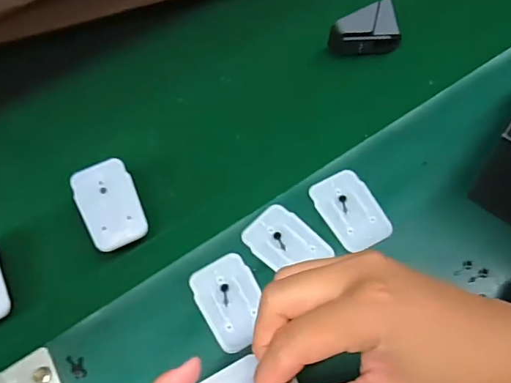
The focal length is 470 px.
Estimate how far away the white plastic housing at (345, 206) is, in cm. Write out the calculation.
Opposite edges: (328, 177), (373, 245)
Real size ≈ 6.6 cm
Apparent size = √((373 − 328)² + (245 − 177)²) = 82 px
Distance = focal length × real size / apparent size = 470 × 6.6 / 82 = 37.8 cm
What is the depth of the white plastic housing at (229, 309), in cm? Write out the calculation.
Opposite edges: (205, 266), (250, 344)
Real size ≈ 6.7 cm
Apparent size = √((250 − 205)² + (344 − 266)²) = 90 px
Distance = focal length × real size / apparent size = 470 × 6.7 / 90 = 35.0 cm
